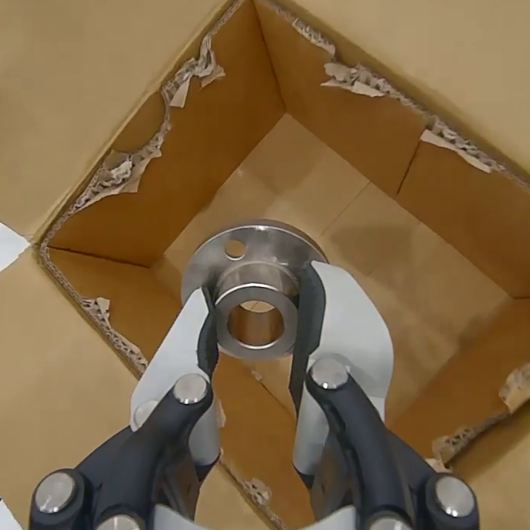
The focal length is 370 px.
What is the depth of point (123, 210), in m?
0.31
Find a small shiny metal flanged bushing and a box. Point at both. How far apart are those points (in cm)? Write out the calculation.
Small shiny metal flanged bushing: at (251, 265), depth: about 12.6 cm
Box: at (511, 112), depth: about 18.8 cm
Offset in the image plane: about 16.1 cm
Depth offset = 18.8 - 12.6 = 6.2 cm
Distance = sqrt(offset in the image plane^2 + depth offset^2) = sqrt(16.1^2 + 6.2^2) = 17.3 cm
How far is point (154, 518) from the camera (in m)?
0.06
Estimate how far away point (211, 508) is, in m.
0.22
